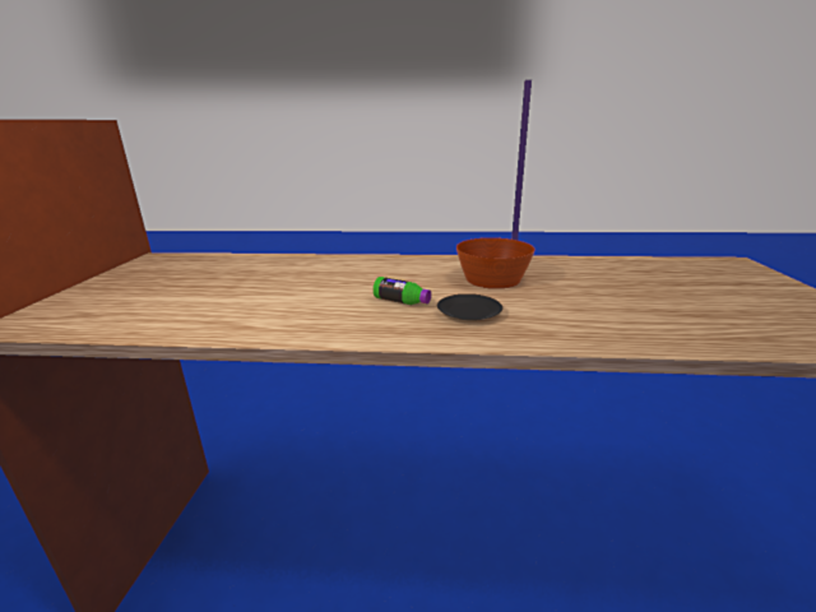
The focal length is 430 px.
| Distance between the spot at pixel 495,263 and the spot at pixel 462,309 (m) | 0.145 |
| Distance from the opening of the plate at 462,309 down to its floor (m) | 0.011 |
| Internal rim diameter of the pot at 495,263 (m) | 0.182 |
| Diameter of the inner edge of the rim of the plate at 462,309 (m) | 0.126 |
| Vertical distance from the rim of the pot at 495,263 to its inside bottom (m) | 0.077 |
